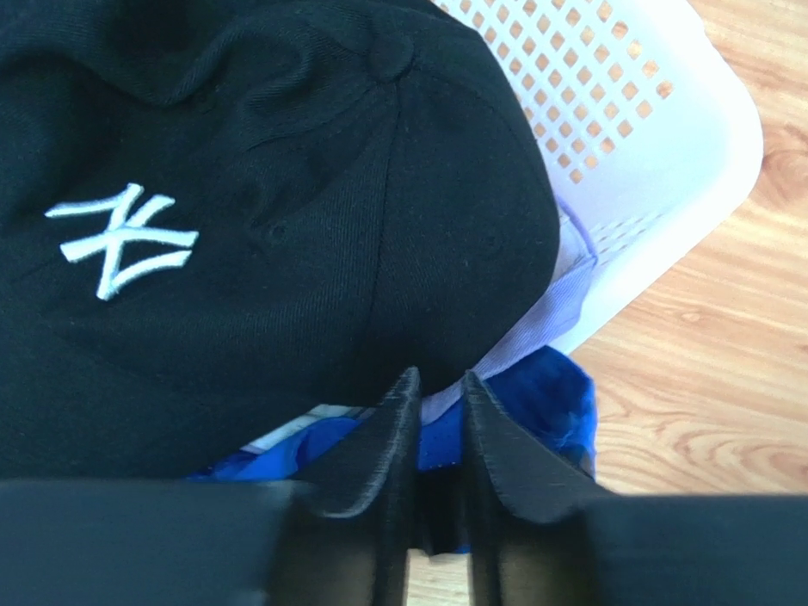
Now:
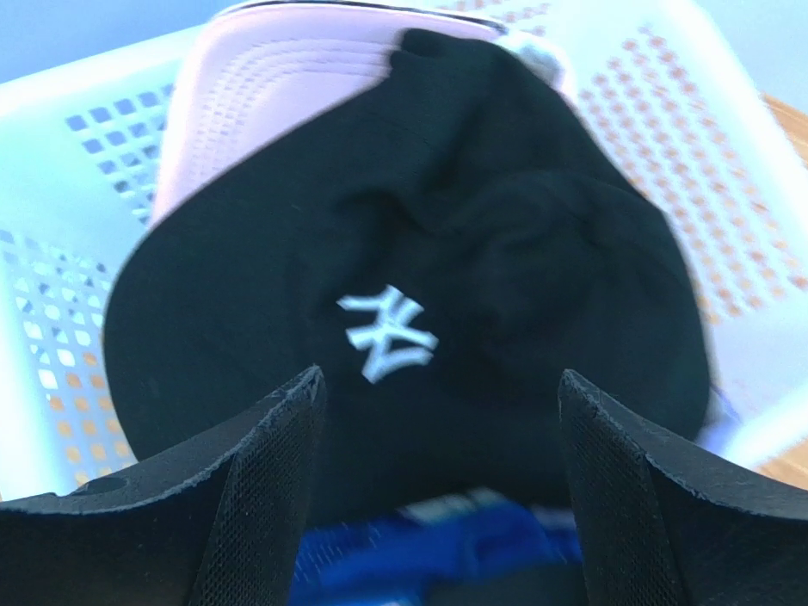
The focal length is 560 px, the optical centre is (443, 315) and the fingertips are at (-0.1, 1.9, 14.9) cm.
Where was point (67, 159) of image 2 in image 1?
out of view
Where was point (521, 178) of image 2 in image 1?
[265, 14]
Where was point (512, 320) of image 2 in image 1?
[278, 191]
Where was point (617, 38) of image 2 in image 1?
out of view
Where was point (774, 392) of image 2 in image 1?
[646, 224]
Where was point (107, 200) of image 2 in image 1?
out of view
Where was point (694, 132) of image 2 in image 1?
out of view
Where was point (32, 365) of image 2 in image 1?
out of view
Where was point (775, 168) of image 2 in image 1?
out of view
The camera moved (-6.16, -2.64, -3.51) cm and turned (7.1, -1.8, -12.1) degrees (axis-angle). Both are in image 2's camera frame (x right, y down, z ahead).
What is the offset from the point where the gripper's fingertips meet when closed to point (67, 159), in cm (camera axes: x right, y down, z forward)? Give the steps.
Match in image 1: out of view, so can't triangulate
Depth: about 24.0 cm
Right of the camera: about -16.3 cm
Down from the camera: about -6.8 cm
Offset = (right, down, depth) - fingertips = (-16.3, -6.8, 24.0) - (-0.1, 1.9, 14.9) = (-16.2, -8.7, 9.1) cm
Would closing now pinch that exact spot? no
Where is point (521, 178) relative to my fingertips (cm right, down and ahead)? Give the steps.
Match in image 1: (265, 14)
Lens distortion: small
Without the rotation = (265, 14) rotated by (-7.1, 1.8, 12.1) degrees = (349, 74)
Disparity in x = 349 - 521 = -172 px
Pixels from centre = 349 - 443 = -94 px
Depth = (focal length * move right - pixels from centre * move ahead) / disparity = (560 * (-6.16) - (-94) * (-3.51)) / (-172) = (-3449.6 - 329.94) / (-172) = -3779.54 / (-172) = 22.0 cm
Right of the camera = (x - centre x) * depth / focal length = (521 - 443) * 22.0 / 560 = 3.1 cm
Down from the camera = (y - centre y) * depth / focal length = (178 - 315) * 22.0 / 560 = -5.4 cm
Offset = (right, down, depth) - fingertips = (3.1, -5.4, 22.0) - (-0.1, 1.9, 14.9) = (3.2, -7.3, 7.1) cm
Would closing now pinch that exact spot? no
